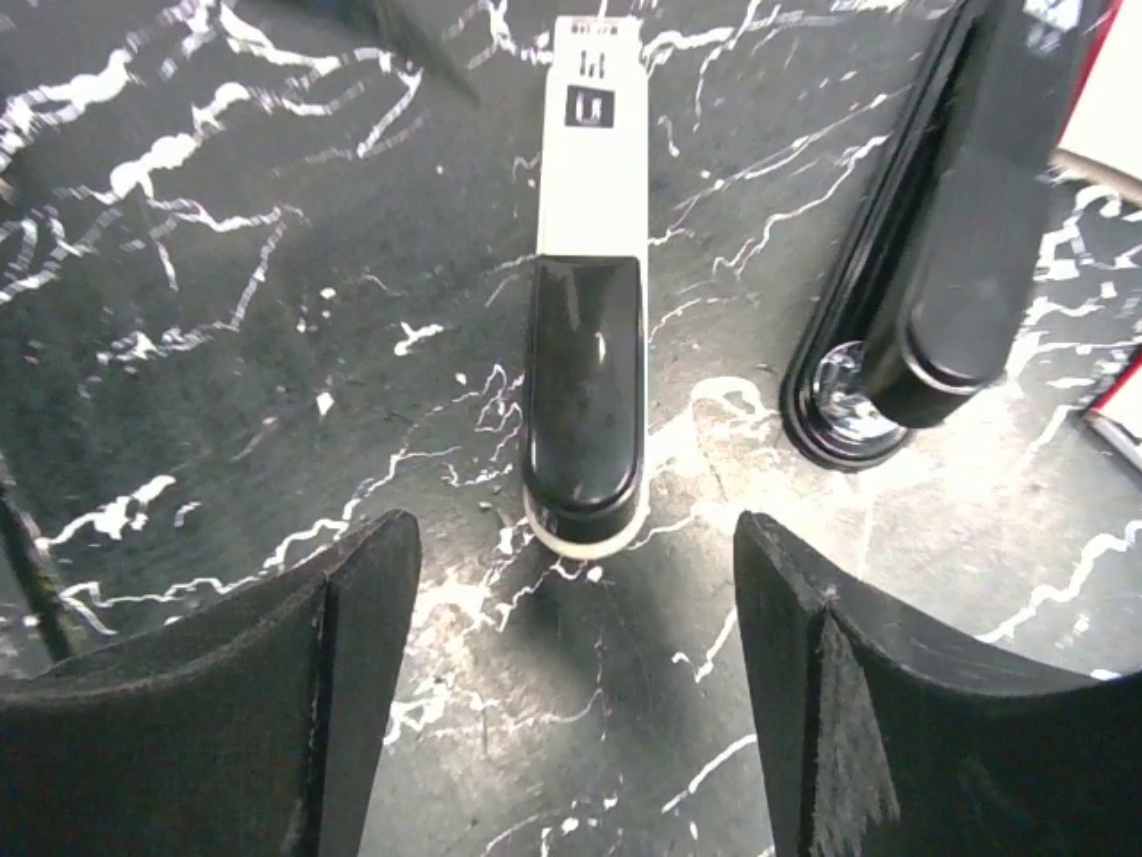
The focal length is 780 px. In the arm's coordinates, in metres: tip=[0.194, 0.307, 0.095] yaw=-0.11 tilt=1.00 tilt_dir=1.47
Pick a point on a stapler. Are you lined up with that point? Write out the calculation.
Stapler: pixel (587, 322)
Going straight down, the gripper lands at: (578, 529)
Error right in the picture ≈ 0.002 m
Error up in the picture ≈ 0.046 m
Picture right, in the arm's axes = (cos(yaw), sin(yaw)) = (cos(-0.11), sin(-0.11)) = (0.994, -0.110)
Picture up, in the arm's axes = (-sin(yaw), cos(yaw)) = (0.110, 0.994)
Move = error right × picture right + error up × picture up = 0.002 × (0.994, -0.110) + 0.046 × (0.110, 0.994) = (0.007, 0.046) m
Target = tip + move = (0.194, 0.307) + (0.007, 0.046) = (0.201, 0.353) m
Distance to move = √(0.007² + 0.046²) = 0.047 m
Lined up (within 0.02 m)? 0.047 ≥ 0.02, so no
